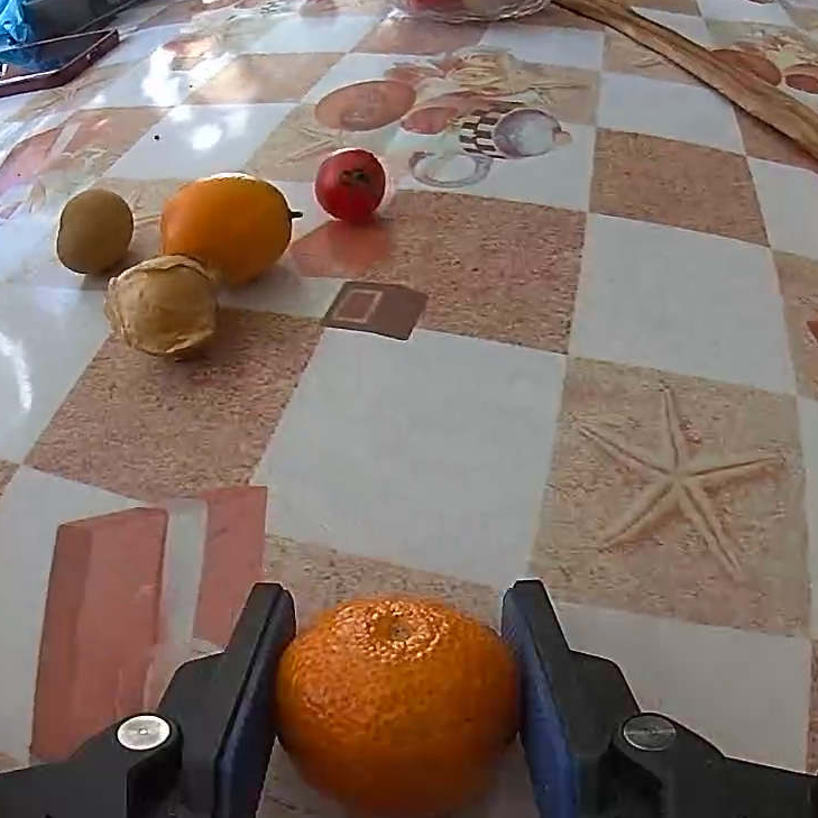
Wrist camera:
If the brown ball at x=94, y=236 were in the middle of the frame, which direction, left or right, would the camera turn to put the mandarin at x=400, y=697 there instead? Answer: right
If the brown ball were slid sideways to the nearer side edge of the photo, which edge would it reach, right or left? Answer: left
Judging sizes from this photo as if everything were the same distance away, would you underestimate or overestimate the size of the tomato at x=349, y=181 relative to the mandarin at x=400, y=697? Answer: underestimate
